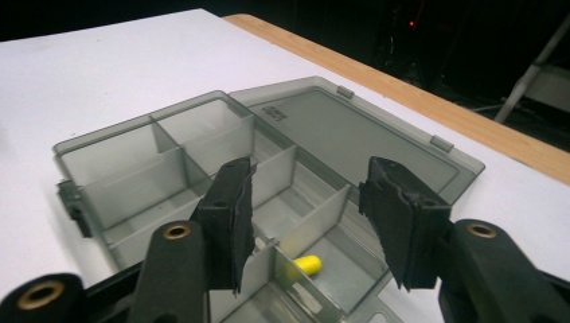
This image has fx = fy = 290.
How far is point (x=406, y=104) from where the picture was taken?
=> approx. 38.1 centimeters
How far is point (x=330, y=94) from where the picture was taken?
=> approx. 33.3 centimeters
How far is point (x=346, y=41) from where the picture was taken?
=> approx. 147.5 centimeters
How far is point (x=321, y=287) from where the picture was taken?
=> approx. 17.6 centimeters
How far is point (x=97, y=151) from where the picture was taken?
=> approx. 20.6 centimeters
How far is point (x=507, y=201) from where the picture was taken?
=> approx. 23.9 centimeters
